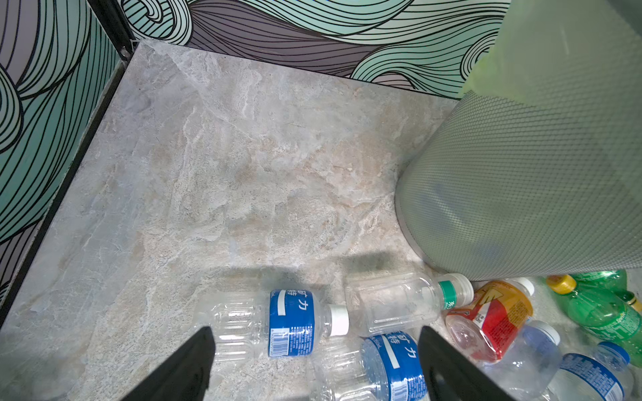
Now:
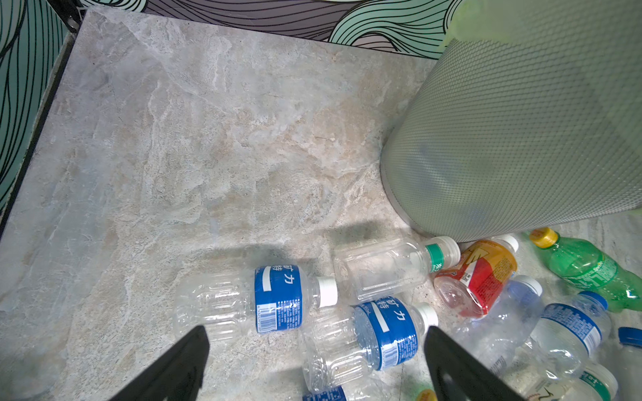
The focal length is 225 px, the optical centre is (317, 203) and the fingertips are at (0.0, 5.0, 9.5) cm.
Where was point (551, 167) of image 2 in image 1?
[566, 219]
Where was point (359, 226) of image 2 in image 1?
[372, 256]
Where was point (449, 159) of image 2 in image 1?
[464, 200]
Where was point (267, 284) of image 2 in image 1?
[282, 308]
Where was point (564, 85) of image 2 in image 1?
[577, 147]
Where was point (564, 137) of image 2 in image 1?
[579, 194]
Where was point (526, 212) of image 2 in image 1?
[542, 258]
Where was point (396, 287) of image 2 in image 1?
[407, 322]
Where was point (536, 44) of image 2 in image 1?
[550, 108]
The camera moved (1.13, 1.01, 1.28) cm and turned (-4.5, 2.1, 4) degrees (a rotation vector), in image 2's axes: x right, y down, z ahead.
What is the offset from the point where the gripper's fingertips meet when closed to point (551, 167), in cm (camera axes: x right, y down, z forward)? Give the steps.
Same point in image 1: (566, 219)
Lens distortion: small, but non-square pixels can throw off triangulation
Estimated depth ≈ 17.9 cm
Right of the camera ≈ 18.7 cm
Down from the camera ≈ -2.7 cm
Offset = (right, down, depth) - fingertips = (18.7, -2.7, 17.9) - (0.0, 5.0, 9.5) = (18.7, -7.7, 8.4) cm
Between the fingers? no
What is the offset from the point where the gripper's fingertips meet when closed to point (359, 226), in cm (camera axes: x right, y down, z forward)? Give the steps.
Same point in image 1: (372, 256)
Lens distortion: small
With the camera's turn undone = (372, 256) rotated by (4.5, -2.1, -4) degrees = (365, 234)
Parallax in y = 234 - 226 = 8 px, too small to triangulate
Estimated depth ≈ 32.8 cm
Right of the camera ≈ 6.2 cm
Down from the camera ≈ 3.1 cm
Offset = (right, down, depth) - fingertips = (6.2, 3.1, 32.8) - (0.0, 5.0, 9.5) = (6.2, -1.9, 23.3) cm
Between the fingers? no
